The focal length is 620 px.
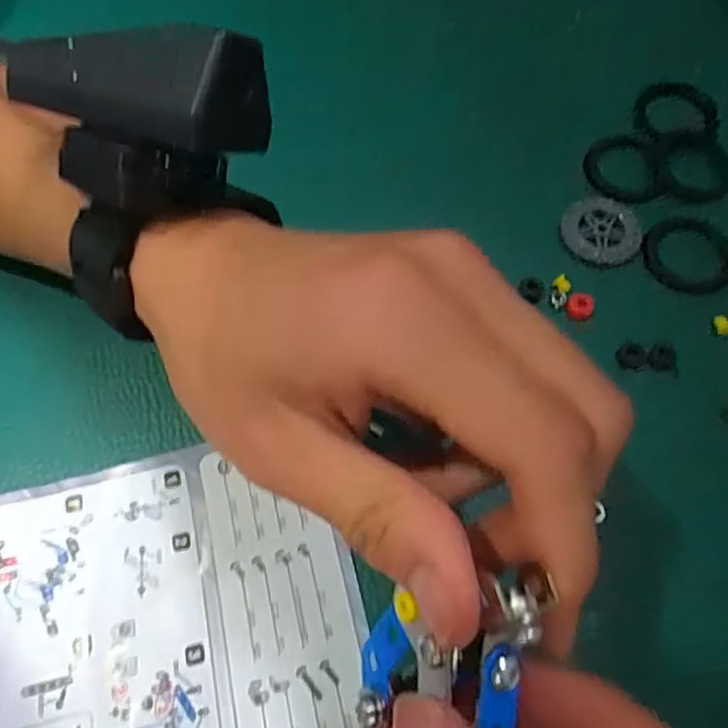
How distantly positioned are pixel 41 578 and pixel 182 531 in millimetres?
48

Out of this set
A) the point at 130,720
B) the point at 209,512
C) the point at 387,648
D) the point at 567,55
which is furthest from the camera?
the point at 567,55

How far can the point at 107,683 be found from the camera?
0.196 m

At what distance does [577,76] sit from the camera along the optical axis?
2.136 feet

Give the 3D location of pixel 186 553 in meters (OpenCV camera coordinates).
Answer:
(-0.061, 0.065, 0.215)

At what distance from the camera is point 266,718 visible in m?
0.192

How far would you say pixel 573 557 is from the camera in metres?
0.120

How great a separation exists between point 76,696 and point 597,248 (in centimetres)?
25.4

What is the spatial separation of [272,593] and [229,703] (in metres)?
0.034

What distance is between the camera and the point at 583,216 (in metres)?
0.272

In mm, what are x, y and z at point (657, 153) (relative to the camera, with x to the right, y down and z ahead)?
(136, -98, 289)

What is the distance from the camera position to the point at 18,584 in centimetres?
20.9

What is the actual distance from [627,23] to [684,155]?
1.340 feet

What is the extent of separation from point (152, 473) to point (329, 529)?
0.067 m

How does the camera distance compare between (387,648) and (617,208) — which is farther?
(617,208)

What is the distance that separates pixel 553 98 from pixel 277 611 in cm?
64.3

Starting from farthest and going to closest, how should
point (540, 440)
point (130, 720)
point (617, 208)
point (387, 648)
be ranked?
point (617, 208) → point (130, 720) → point (387, 648) → point (540, 440)

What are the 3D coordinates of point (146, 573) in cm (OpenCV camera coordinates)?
(-7.4, 7.1, 21.1)

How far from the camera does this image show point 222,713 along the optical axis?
19.2 cm

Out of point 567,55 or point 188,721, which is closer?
point 188,721

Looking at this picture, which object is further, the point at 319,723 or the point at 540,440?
the point at 319,723

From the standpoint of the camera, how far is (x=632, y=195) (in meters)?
0.279

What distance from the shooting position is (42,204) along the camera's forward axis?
7.49 inches
